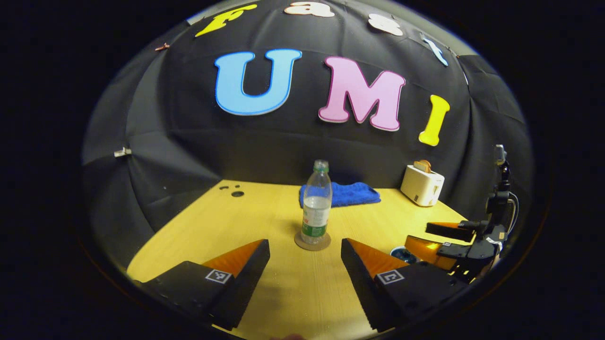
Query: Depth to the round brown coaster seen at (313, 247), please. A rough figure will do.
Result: 0.16 m from the camera.
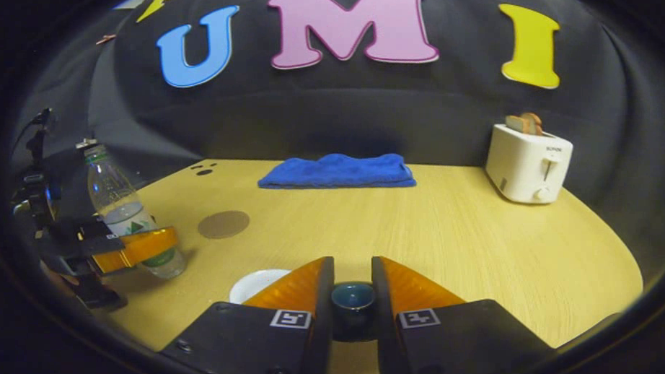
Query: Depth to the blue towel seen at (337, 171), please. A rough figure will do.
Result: 0.53 m from the camera.
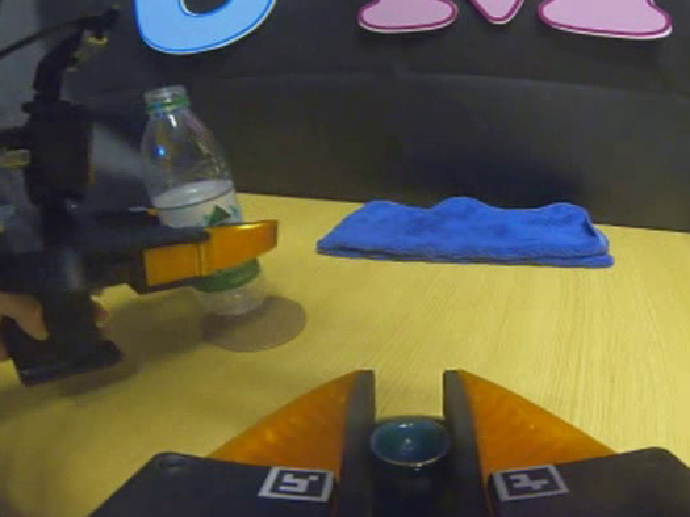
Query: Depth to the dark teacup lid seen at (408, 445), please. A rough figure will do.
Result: 0.11 m from the camera.
